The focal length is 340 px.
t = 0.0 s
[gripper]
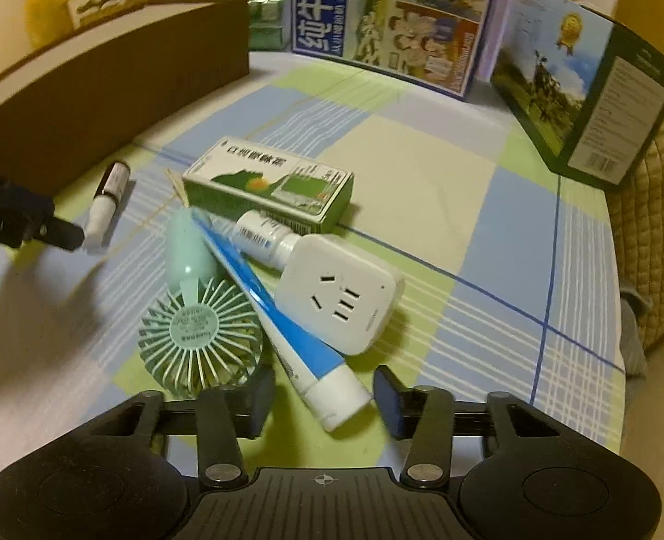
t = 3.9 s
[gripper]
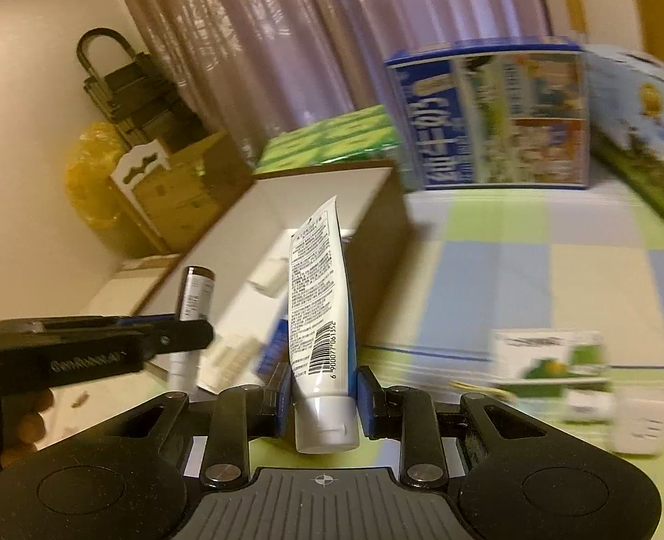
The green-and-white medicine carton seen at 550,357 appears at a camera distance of 0.25 m.
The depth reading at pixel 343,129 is 0.62 m.
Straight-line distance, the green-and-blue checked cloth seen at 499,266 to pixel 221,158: 1.06 m.
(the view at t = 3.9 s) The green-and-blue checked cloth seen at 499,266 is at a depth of 0.38 m.
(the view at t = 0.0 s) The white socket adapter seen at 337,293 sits 0.17 m from the camera.
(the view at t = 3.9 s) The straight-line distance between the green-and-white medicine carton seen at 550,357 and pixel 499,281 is 0.13 m.
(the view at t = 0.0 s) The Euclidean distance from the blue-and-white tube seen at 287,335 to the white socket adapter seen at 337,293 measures 0.03 m.
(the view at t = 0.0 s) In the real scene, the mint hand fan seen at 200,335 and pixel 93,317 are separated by 0.10 m, point to point.
